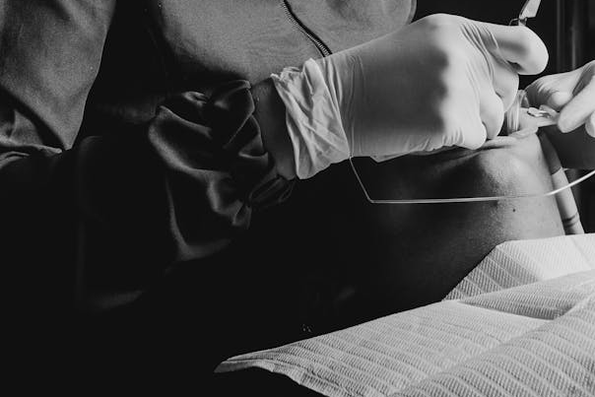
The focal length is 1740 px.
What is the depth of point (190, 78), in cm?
126.1
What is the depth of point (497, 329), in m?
1.082
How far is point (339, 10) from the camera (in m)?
1.413
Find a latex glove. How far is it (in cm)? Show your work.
Position in the image: (407, 92)
Endpoints: (287, 124), (546, 51)
Apparent size = sqrt((546 - 287)^2 + (124 - 51)^2) = 269 px
True size ≈ 18.5 cm
Depth = focal length * true size / apparent size = 1740 * 18.5 / 269 = 119.7 cm
